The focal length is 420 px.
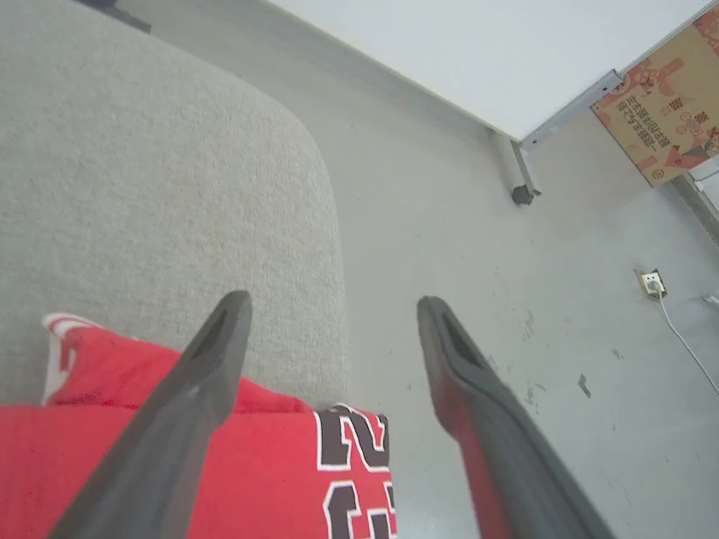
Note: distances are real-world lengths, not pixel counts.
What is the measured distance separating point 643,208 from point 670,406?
90.1 centimetres

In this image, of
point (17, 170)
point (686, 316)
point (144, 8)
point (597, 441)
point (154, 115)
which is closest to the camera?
point (17, 170)

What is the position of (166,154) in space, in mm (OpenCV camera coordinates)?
(-118, -71, 249)

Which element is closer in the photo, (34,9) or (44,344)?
(44,344)

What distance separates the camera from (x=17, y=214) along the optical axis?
0.180m

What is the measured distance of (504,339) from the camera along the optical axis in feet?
3.291

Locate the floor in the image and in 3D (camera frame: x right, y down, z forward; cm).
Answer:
[538,299], at (46.1, 7.8, 114.6)

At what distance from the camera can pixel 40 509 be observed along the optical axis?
12.8cm

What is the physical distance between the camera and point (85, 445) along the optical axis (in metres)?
0.140

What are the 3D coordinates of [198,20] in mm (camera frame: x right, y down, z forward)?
(-338, -528, 855)

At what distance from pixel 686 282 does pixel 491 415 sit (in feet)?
6.952

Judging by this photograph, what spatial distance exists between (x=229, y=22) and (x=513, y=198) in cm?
89.5

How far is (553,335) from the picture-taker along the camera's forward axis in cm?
111.5

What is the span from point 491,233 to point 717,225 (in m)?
1.758

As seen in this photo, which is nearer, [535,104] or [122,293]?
[122,293]

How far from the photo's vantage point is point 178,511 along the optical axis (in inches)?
2.60

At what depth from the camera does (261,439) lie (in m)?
0.179

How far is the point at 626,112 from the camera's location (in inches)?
74.77
